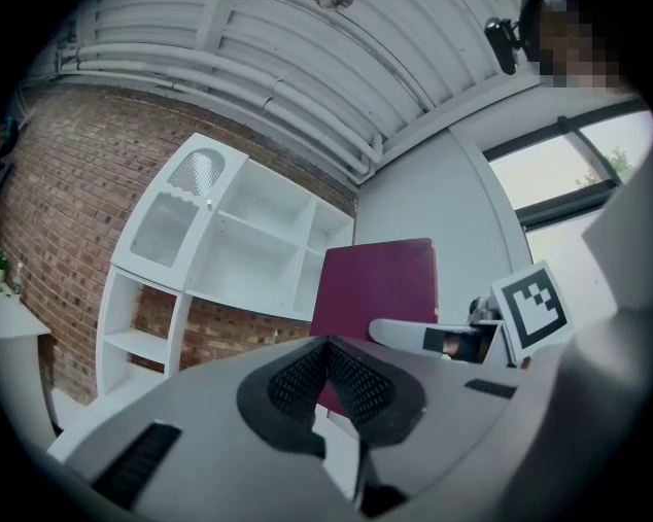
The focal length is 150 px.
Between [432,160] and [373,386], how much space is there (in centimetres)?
149.6

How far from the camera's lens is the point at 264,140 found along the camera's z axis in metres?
1.05

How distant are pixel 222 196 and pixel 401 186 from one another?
1.28m

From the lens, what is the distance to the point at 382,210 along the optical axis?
127.3 centimetres

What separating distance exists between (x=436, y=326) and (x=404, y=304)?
0.05m

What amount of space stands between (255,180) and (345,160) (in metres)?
0.81

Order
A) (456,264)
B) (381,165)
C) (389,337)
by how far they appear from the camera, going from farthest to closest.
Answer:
(381,165)
(456,264)
(389,337)

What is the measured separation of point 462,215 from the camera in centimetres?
72.3

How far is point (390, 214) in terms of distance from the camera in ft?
3.89

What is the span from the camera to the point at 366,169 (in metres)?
1.24

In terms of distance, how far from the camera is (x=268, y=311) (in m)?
0.57

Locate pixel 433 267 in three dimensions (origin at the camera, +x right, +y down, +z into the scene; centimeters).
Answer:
(12.0, 0.7, 15.6)

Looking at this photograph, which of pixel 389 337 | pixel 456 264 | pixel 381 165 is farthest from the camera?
pixel 381 165

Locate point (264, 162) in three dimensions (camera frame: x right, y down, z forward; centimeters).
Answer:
(-47.2, -74.9, 101.7)

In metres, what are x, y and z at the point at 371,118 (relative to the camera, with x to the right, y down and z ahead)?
(0.410, -1.310, 1.104)

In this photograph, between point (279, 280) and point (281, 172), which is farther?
point (281, 172)

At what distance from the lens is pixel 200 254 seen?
0.52 m

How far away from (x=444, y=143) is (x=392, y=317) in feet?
5.00

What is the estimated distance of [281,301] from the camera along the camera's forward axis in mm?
689

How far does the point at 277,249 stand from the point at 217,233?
322 millimetres

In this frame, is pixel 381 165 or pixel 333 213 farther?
pixel 381 165

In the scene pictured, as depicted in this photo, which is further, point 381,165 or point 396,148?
point 381,165

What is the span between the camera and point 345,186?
152.3cm
